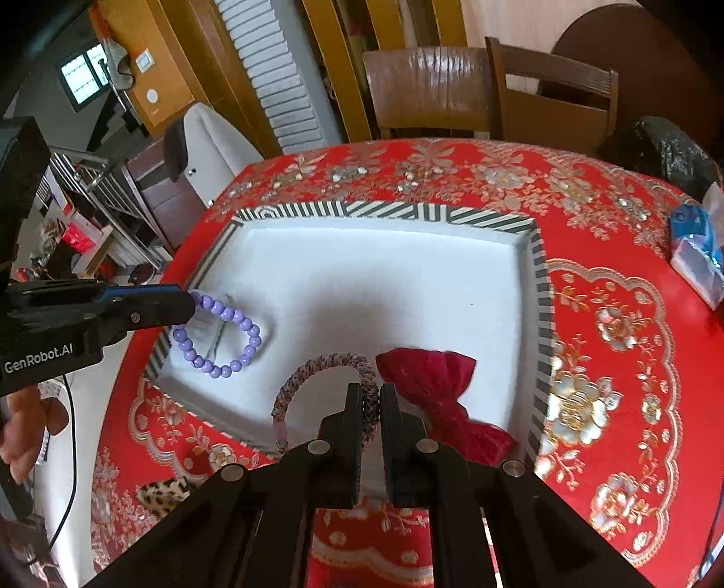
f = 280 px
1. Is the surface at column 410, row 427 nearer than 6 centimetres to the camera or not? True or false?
False.
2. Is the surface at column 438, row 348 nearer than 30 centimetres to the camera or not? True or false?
True.
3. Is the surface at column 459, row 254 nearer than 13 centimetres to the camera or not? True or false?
False.
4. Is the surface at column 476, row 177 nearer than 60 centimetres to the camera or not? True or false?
True.
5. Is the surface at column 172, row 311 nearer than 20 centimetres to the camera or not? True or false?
True.
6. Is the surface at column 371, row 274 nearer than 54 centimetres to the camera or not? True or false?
True.
